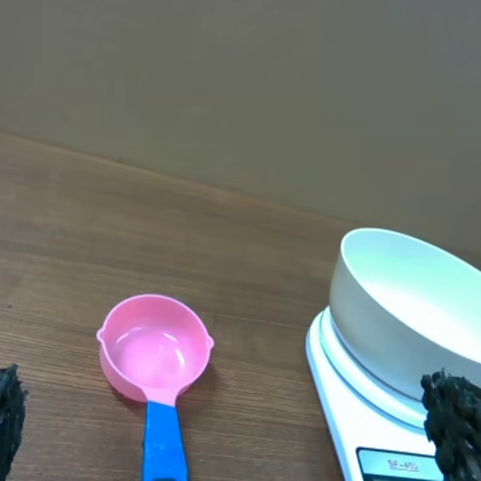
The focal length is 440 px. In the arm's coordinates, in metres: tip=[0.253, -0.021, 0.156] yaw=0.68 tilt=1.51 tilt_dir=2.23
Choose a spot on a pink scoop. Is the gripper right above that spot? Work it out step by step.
Pink scoop: pixel (155, 350)
Going straight down, the gripper lands: below the image
Offset right in the image ≈ -0.010 m
Offset up in the image ≈ 0.171 m
Image right, in the arm's axes = (cos(yaw), sin(yaw)) = (cos(0.68), sin(0.68)) = (0.778, 0.629)
Image up, in the arm's axes = (-sin(yaw), cos(yaw)) = (-0.629, 0.778)
Move = offset right × image right + offset up × image up = -0.010 × (0.778, 0.629) + 0.171 × (-0.629, 0.778) = (-0.115, 0.127) m
New position = tip + move = (0.253, -0.021) + (-0.115, 0.127) = (0.138, 0.106) m
Length of the move = √((-0.115)² + 0.127²) = 0.171 m
Lined up (within 0.02 m)? 0.171 ≥ 0.02, so no
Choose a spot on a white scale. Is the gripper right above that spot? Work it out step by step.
White scale: pixel (354, 414)
Going straight down, the gripper lands: below the image
Offset right in the image ≈ 0.135 m
Offset up in the image ≈ 0.137 m
Image right, in the arm's axes = (cos(yaw), sin(yaw)) = (cos(0.68), sin(0.68)) = (0.778, 0.629)
Image up, in the arm's axes = (-sin(yaw), cos(yaw)) = (-0.629, 0.778)
Move = offset right × image right + offset up × image up = 0.135 × (0.778, 0.629) + 0.137 × (-0.629, 0.778) = (0.019, 0.192) m
New position = tip + move = (0.253, -0.021) + (0.019, 0.192) = (0.272, 0.171) m
Length of the move = √(0.019² + 0.192²) = 0.193 m
Lined up (within 0.02 m)? 0.193 ≥ 0.02, so no
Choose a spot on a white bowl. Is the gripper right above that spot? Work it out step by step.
White bowl: pixel (433, 314)
Going straight down, the gripper lands: below the image
Offset right in the image ≈ 0.232 m
Offset up in the image ≈ 0.251 m
Image right, in the arm's axes = (cos(yaw), sin(yaw)) = (cos(0.68), sin(0.68)) = (0.778, 0.629)
Image up, in the arm's axes = (-sin(yaw), cos(yaw)) = (-0.629, 0.778)
Move = offset right × image right + offset up × image up = 0.232 × (0.778, 0.629) + 0.251 × (-0.629, 0.778) = (0.023, 0.341) m
New position = tip + move = (0.253, -0.021) + (0.023, 0.341) = (0.276, 0.320) m
Length of the move = √(0.023² + 0.341²) = 0.342 m
Lined up (within 0.02 m)? 0.342 ≥ 0.02, so no
